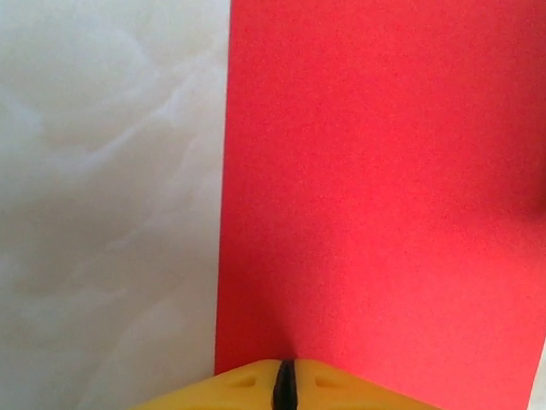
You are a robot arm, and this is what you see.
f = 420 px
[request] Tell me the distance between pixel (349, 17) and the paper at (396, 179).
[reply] 1.3 inches.
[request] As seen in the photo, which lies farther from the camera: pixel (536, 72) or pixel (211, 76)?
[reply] Pixel (536, 72).
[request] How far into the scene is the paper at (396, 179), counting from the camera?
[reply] 3.6 inches.
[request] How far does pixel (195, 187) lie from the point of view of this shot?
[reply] 3.0 inches.
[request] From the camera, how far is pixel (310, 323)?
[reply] 3.6 inches.
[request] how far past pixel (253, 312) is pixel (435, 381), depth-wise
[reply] 1.0 inches.
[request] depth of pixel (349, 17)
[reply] 3.1 inches.
